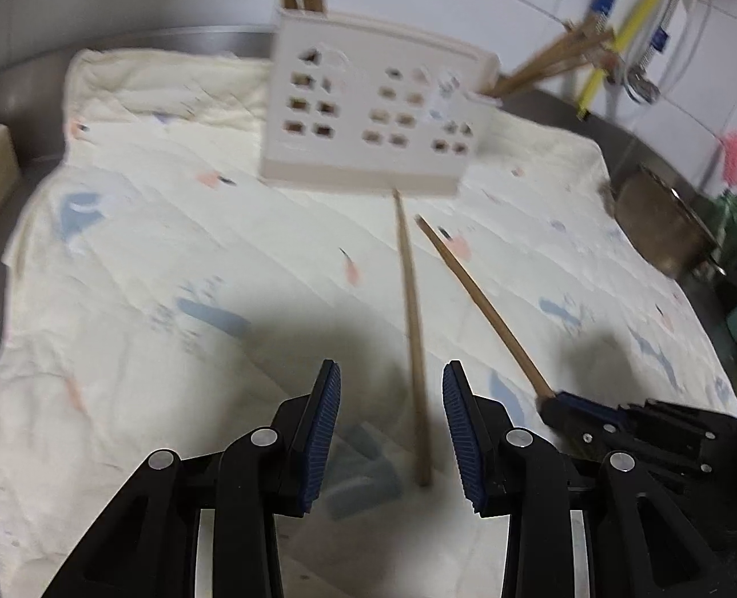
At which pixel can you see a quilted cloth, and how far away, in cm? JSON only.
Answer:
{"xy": [217, 267], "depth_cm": 20.6}

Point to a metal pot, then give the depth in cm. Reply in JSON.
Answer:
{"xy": [663, 227], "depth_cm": 32.8}

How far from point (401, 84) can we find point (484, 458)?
24.2 centimetres

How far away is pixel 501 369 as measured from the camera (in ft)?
0.675

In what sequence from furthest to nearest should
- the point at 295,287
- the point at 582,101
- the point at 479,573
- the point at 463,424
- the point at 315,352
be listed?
the point at 582,101
the point at 295,287
the point at 315,352
the point at 479,573
the point at 463,424

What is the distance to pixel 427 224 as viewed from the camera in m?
0.282

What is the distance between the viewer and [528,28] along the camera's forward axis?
31.1 centimetres

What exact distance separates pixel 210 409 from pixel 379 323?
0.354 ft

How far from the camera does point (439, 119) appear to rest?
0.826 feet

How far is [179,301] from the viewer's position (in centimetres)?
18.3

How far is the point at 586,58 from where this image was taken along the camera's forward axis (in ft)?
0.618

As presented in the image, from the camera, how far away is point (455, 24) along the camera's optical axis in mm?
302

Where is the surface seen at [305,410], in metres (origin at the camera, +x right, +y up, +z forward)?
(-0.017, -0.031, 0.092)

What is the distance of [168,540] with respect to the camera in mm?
48

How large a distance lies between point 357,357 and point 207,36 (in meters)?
0.309

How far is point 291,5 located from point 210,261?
0.175 metres

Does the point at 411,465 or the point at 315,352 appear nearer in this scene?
the point at 411,465

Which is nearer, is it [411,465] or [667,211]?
[411,465]

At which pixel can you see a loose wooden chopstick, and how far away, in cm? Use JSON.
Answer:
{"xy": [414, 347], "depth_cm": 20.4}

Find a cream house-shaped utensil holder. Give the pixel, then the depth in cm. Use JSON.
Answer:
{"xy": [371, 113], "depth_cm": 23.7}

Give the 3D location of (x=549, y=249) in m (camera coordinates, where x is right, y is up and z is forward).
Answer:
(0.177, 0.048, 0.312)
